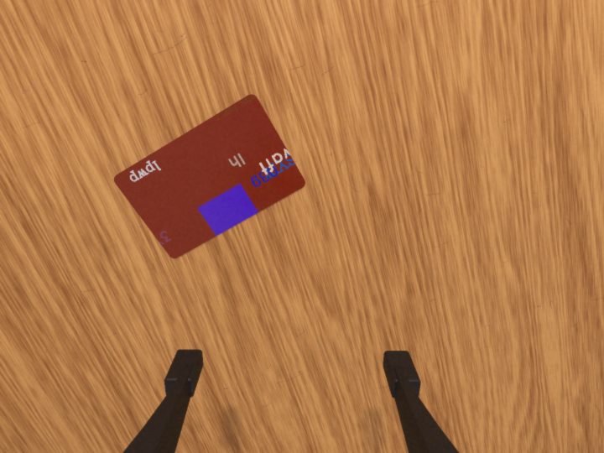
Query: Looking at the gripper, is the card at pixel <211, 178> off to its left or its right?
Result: Left
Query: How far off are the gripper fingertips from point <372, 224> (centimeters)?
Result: 10.0 cm
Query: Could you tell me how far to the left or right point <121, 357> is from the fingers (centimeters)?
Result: Left: 10.5 cm
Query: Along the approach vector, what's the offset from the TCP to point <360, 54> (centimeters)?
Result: 8.8 cm
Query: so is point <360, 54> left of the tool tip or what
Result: No
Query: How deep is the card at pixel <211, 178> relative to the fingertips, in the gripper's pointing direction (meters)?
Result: 0.085 m
